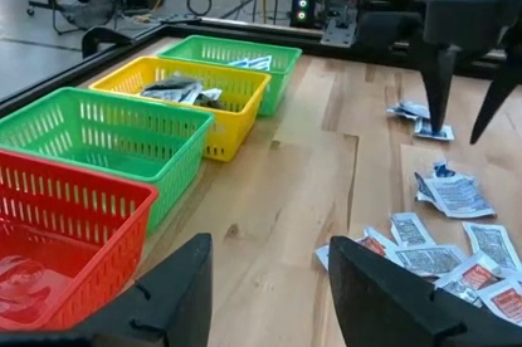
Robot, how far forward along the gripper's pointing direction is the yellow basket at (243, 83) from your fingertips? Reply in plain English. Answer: Something like 0.39 m.
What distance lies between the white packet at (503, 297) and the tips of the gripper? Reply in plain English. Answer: The gap is 0.24 m.
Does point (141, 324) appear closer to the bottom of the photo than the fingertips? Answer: Yes.
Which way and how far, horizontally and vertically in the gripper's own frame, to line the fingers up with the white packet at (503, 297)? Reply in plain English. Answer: Go 0.17 m right and 0.11 m down.
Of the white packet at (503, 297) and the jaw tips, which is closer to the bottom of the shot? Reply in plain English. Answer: The white packet at (503, 297) is closer to the bottom edge than the jaw tips.
